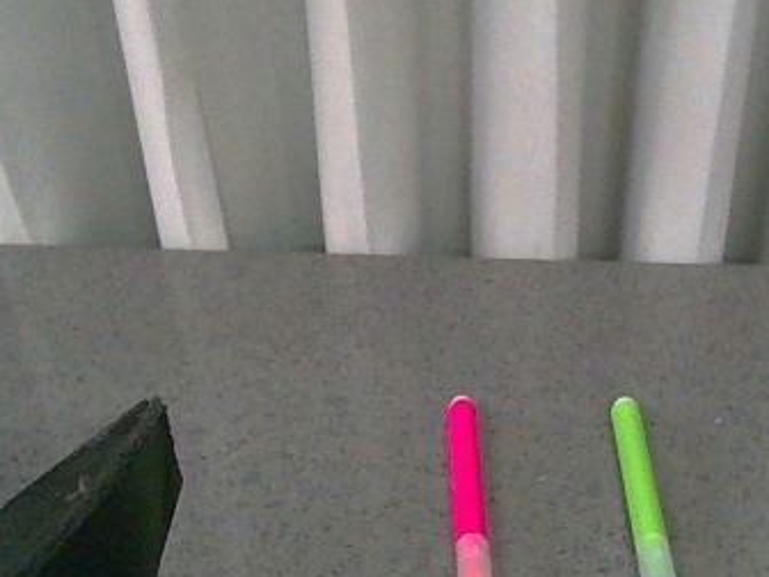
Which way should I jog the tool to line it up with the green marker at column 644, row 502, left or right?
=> right
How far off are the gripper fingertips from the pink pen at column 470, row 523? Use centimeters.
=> 34.0 cm
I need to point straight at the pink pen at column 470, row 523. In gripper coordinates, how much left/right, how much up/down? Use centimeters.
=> 0.4 cm left, 26.0 cm down
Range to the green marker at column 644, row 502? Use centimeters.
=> 43.2 cm
